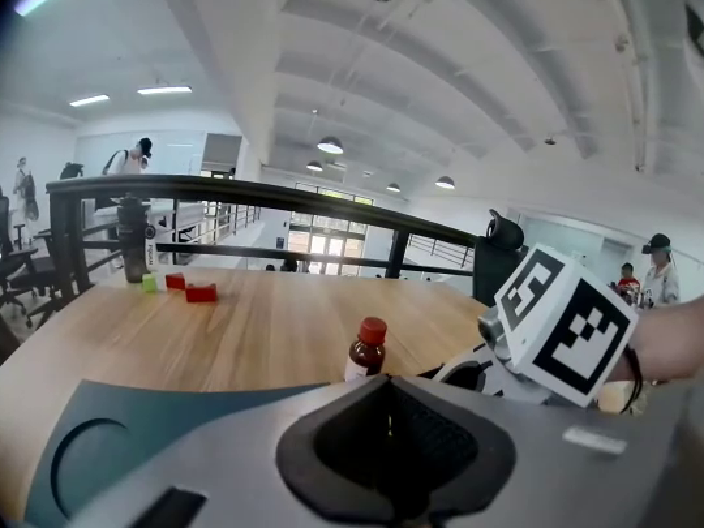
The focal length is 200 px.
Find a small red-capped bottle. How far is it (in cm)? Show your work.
Position in the image: (369, 348)
Endpoints: (351, 347), (385, 354)
Apparent size = sqrt((385 - 351)^2 + (354 - 347)^2) = 35 px
True size: about 4.2 cm
Distance = focal length * true size / apparent size = 200 * 4.2 / 35 = 24.0 cm
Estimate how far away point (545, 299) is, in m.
0.091
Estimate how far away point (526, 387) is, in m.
0.099
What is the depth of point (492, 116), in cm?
300.1
